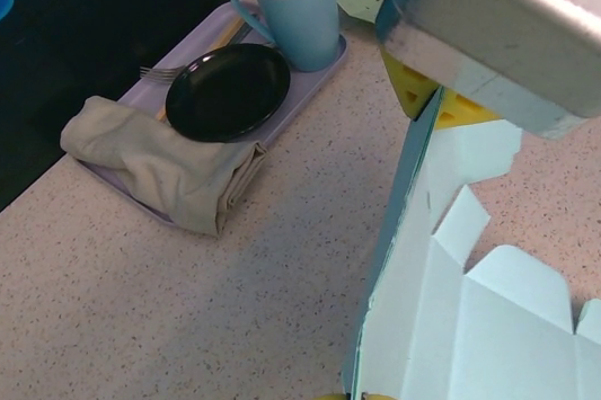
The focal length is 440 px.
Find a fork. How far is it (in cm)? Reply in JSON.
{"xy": [157, 70], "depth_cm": 55.0}
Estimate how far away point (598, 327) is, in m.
0.330
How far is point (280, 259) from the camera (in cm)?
41.6
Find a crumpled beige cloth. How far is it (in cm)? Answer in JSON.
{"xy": [157, 163], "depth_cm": 42.7}
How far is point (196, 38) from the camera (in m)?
0.573
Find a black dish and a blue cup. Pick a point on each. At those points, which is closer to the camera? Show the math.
Black dish: at (227, 91), depth ≈ 51.3 cm
Blue cup: at (299, 17), depth ≈ 44.4 cm
Compare the depths: 44.4 < 51.3
Closer: blue cup
